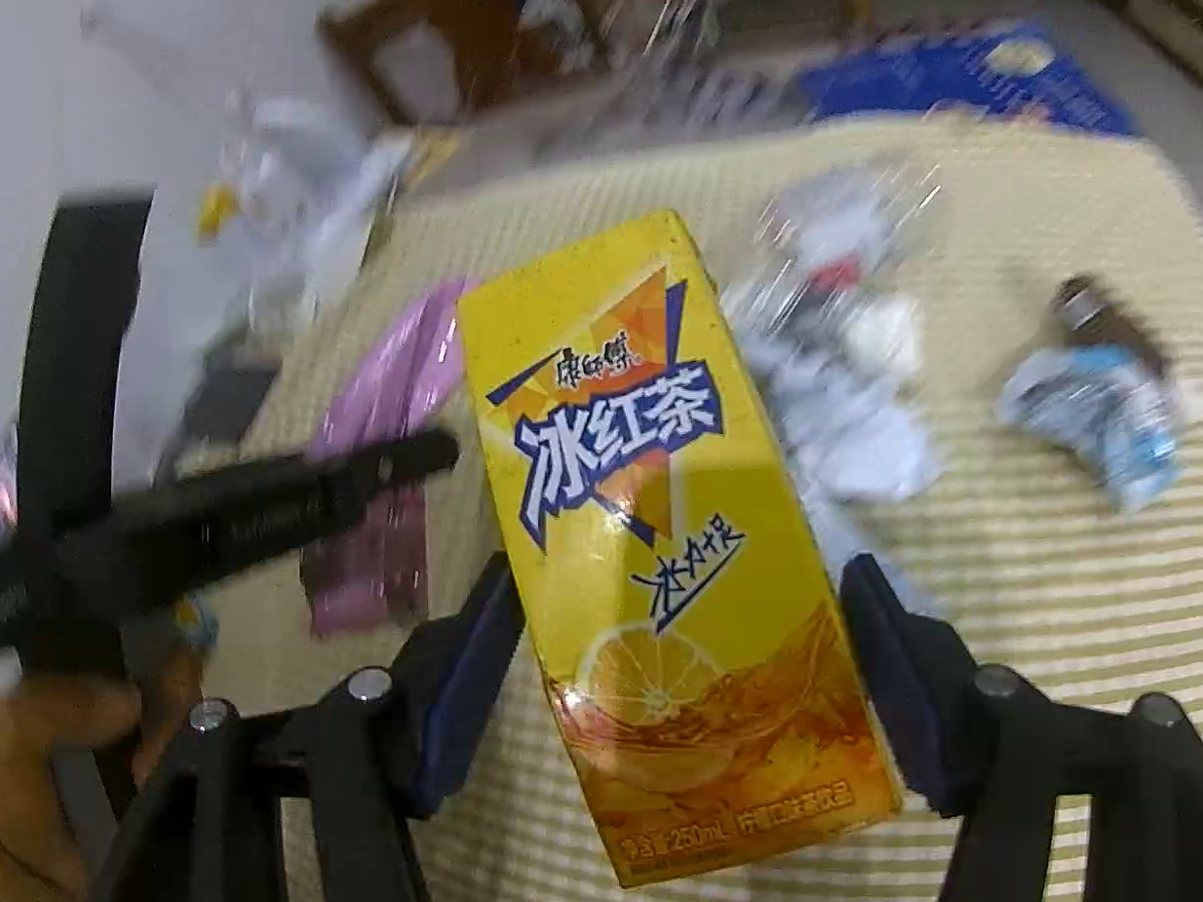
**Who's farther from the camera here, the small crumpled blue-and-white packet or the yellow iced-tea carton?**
The small crumpled blue-and-white packet

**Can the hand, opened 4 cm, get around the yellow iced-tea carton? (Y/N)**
N

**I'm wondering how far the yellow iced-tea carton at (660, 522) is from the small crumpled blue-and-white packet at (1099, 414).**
19.5 cm

